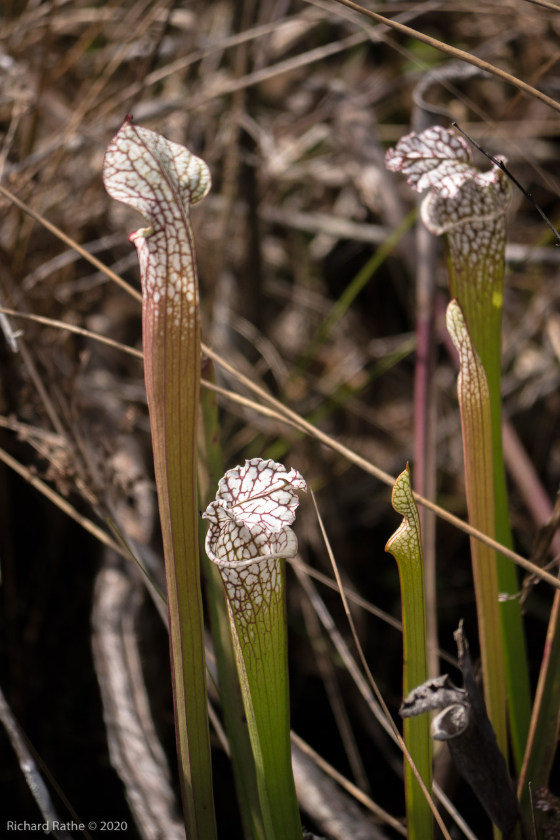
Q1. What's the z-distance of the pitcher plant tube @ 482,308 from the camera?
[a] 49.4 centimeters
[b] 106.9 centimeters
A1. [a] 49.4 centimeters

